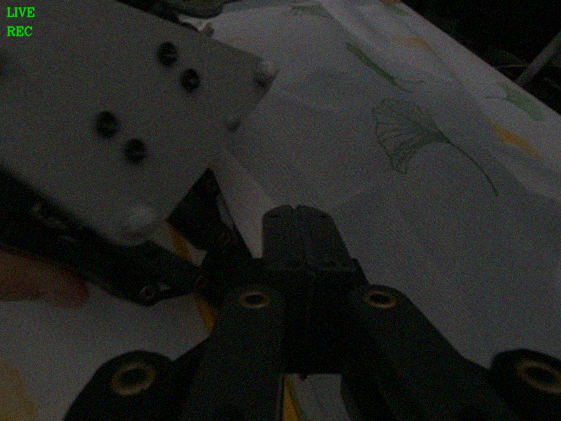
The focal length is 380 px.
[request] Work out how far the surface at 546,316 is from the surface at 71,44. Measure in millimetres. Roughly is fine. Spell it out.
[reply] Two hundred ninety-one millimetres.
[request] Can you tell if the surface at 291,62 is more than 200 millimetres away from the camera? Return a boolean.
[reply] True
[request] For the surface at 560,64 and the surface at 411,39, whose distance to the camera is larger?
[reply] The surface at 560,64.
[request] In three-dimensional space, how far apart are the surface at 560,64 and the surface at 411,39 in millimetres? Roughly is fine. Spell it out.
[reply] One thousand three hundred five millimetres.
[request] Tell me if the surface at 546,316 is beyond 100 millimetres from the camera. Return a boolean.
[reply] True
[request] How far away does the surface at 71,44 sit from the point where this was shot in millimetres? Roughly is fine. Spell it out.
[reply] Sixty-five millimetres.
